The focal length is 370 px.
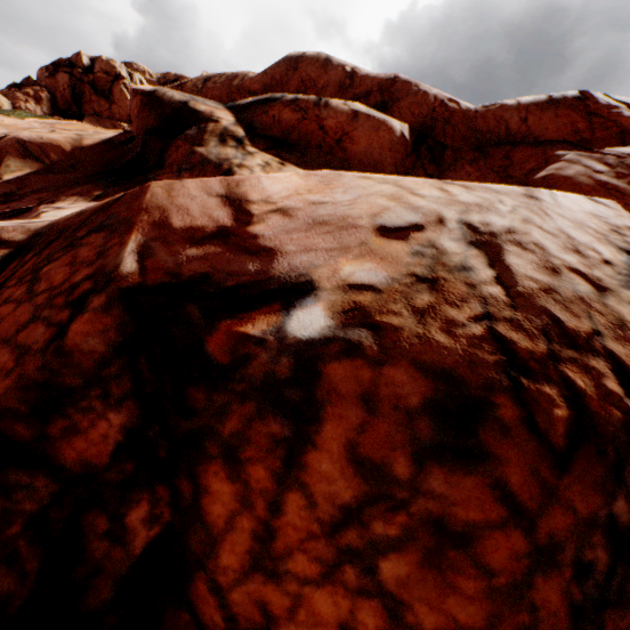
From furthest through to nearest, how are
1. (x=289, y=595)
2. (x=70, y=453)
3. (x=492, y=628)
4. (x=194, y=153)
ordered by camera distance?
(x=194, y=153), (x=70, y=453), (x=289, y=595), (x=492, y=628)

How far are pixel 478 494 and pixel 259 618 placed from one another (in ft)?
6.71

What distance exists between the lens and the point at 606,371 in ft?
9.40

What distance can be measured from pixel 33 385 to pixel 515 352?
12.6ft

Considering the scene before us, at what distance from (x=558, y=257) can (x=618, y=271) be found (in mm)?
759

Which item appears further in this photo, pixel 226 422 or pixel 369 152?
pixel 369 152

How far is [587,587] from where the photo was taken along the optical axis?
95.8 inches

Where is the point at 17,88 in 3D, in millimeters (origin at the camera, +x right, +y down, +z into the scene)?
(-46975, -35811, 55925)

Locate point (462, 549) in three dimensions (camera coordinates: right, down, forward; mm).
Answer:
(969, 1539, 2451)

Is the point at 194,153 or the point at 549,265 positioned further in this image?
the point at 194,153

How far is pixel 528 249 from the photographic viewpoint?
12.6ft

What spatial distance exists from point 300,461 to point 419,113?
54.5ft

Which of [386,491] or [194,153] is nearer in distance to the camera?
[386,491]

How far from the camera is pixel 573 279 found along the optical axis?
12.1 feet

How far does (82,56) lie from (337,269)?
264ft

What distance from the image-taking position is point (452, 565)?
2475mm

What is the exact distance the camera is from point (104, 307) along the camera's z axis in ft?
10.1

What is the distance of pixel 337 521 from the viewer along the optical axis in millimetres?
2737

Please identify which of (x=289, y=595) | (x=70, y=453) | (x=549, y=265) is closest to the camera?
(x=289, y=595)

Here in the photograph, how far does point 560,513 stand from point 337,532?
4.89 feet

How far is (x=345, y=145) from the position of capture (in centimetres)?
1368

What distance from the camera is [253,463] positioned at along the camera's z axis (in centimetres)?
295

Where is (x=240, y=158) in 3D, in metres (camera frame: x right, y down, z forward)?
(-2.29, -4.80, 11.03)
